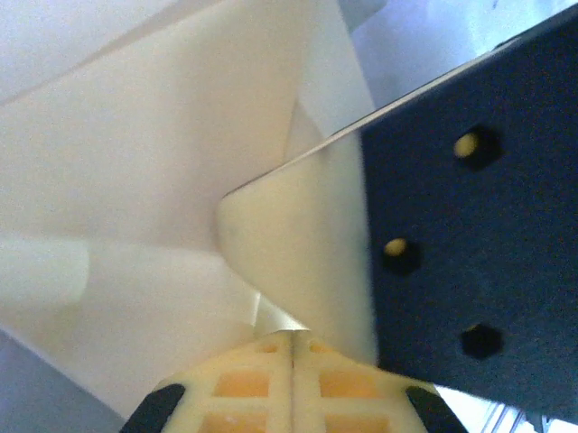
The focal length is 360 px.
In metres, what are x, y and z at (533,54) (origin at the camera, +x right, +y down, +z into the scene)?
(0.028, -0.019, 0.040)

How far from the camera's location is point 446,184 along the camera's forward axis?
0.148 feet

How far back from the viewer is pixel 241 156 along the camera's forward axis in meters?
0.08

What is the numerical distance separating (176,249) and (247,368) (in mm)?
28

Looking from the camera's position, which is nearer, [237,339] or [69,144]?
[69,144]

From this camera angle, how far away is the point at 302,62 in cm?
8.7

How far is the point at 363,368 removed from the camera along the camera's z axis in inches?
2.78

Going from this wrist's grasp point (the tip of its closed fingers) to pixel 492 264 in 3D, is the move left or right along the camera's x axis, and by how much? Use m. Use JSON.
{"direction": "right", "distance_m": 0.026}

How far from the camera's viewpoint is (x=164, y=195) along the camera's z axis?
0.07 metres

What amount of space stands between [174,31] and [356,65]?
51 millimetres

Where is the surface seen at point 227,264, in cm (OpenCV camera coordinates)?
(-1.4, 1.1, 8.3)

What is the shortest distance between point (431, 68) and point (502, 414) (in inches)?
8.71

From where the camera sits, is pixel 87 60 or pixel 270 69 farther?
pixel 270 69

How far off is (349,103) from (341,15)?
22 millimetres

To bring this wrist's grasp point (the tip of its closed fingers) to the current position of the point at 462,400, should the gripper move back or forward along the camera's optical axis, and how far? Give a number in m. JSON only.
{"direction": "forward", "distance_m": 0.084}

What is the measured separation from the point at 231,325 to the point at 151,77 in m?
0.06

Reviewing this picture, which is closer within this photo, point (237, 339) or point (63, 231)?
point (63, 231)

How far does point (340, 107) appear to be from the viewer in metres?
0.10

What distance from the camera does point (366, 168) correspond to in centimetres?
4.6

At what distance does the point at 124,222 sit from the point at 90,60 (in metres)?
0.03

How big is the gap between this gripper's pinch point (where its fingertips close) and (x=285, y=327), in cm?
0.3

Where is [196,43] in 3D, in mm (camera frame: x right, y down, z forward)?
(-19, -35, 71)

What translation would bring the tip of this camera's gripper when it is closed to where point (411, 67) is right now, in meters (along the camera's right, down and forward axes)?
(0.038, -0.078, 0.018)

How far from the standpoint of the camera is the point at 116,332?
7.0 centimetres

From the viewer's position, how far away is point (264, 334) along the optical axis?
0.09 m
